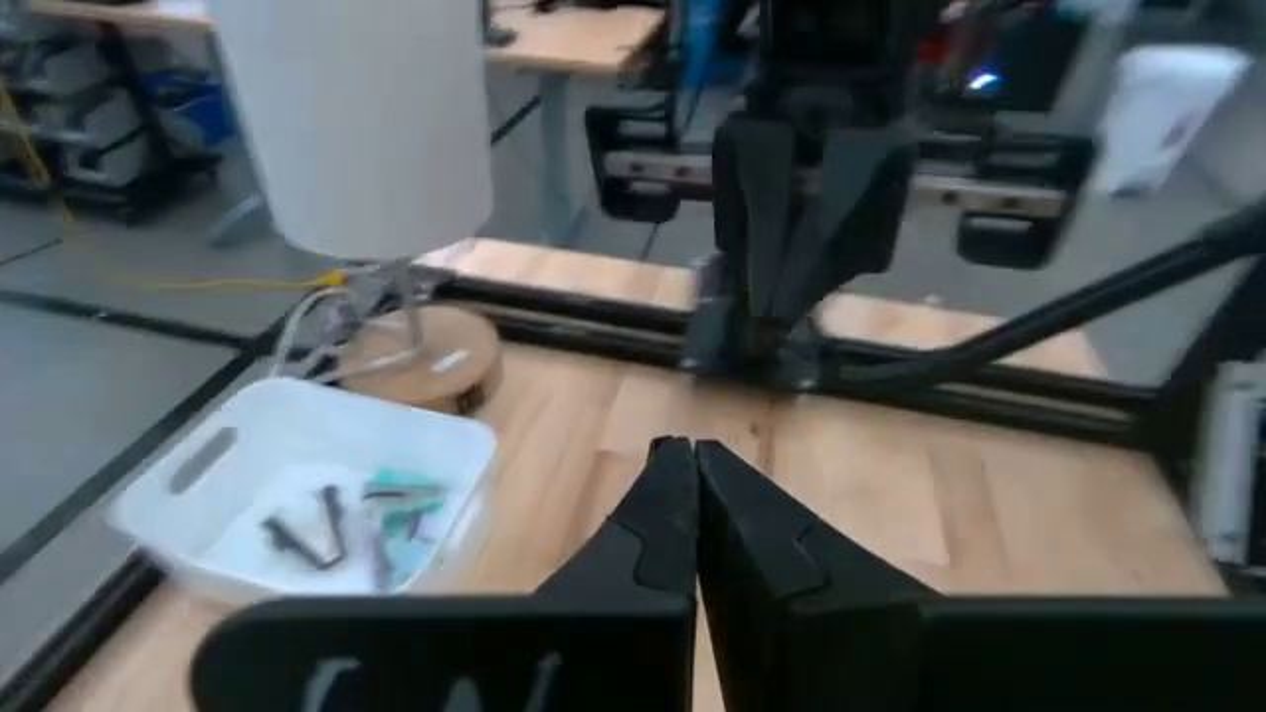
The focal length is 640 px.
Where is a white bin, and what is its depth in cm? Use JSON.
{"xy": [1175, 78], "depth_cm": 278.3}
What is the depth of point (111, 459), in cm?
157.5
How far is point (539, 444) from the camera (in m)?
0.539
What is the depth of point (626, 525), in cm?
7.4
